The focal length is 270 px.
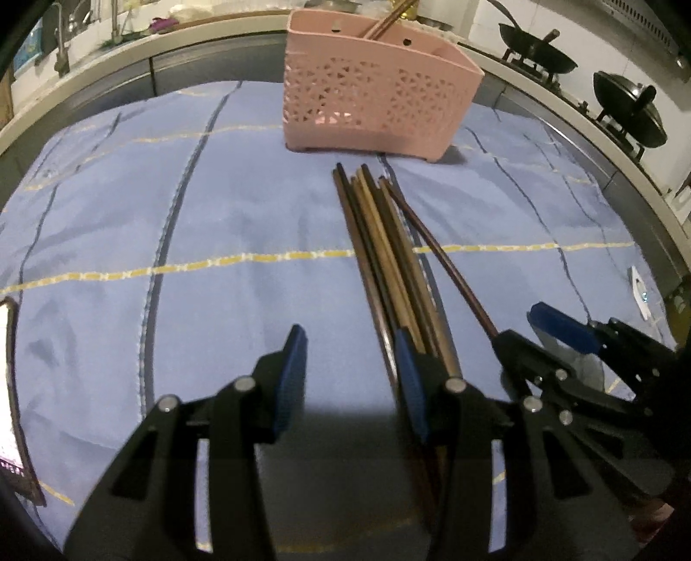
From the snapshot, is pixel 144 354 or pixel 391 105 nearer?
pixel 144 354

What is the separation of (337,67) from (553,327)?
23.2 cm

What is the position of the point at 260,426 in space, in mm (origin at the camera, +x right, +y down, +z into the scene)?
(-25, 43, 63)

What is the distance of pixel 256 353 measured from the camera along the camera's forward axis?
11.7cm

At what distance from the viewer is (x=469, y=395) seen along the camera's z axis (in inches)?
2.76

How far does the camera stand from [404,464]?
101 mm

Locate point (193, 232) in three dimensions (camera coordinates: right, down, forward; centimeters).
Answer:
(-9.7, -2.5, 14.3)

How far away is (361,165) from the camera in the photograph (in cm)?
19.4

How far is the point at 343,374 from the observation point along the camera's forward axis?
4.76 inches

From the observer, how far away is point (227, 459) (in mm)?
47

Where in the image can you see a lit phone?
(8, 388)

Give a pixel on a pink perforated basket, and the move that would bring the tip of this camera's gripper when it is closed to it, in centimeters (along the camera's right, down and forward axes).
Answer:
(375, 112), offset (2.1, -16.2, 5.4)

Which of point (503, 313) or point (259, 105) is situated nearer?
point (503, 313)

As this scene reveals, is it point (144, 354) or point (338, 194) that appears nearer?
point (144, 354)

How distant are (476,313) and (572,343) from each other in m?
0.075

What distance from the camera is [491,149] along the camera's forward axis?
29.6cm

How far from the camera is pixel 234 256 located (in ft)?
0.463

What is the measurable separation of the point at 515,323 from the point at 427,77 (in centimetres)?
19.4

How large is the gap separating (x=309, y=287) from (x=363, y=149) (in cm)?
14.0
